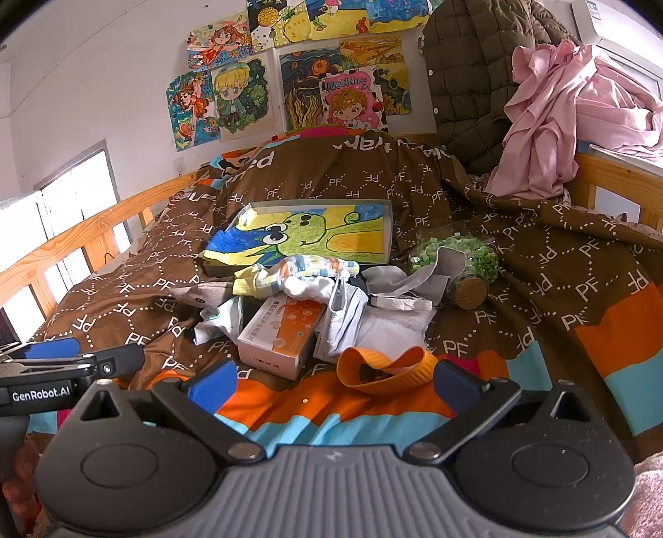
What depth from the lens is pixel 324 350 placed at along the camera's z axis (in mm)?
316

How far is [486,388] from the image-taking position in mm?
84

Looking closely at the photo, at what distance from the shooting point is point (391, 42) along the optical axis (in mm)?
944

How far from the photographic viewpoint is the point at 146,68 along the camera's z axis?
1.003 m

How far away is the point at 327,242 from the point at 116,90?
60.61 inches

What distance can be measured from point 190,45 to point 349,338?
147.3 cm

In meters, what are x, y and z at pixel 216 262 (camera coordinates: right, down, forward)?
(-0.223, -0.045, 0.548)

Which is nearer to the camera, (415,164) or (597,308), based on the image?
(597,308)

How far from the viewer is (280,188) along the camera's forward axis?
29.88 inches

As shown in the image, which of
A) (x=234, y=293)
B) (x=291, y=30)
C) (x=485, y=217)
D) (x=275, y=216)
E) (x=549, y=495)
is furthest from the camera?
(x=291, y=30)

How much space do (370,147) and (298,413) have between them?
74.9 centimetres

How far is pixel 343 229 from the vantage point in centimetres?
65.0

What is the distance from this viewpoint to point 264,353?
0.335 m

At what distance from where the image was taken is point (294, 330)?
1.172 feet

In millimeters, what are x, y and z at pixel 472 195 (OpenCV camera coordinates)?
(290, -195, 586)

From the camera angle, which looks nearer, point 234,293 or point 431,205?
point 234,293

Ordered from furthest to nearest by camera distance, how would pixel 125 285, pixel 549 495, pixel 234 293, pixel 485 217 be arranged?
pixel 485 217 → pixel 125 285 → pixel 234 293 → pixel 549 495

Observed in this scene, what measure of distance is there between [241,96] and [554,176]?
3.990 ft

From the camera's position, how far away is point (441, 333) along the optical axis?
335 mm

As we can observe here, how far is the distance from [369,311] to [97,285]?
0.507 meters

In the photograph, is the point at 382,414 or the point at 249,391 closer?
the point at 382,414

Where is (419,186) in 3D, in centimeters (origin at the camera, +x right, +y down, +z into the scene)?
(20.1, -23.9, 68.6)

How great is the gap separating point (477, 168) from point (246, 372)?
31.65 inches
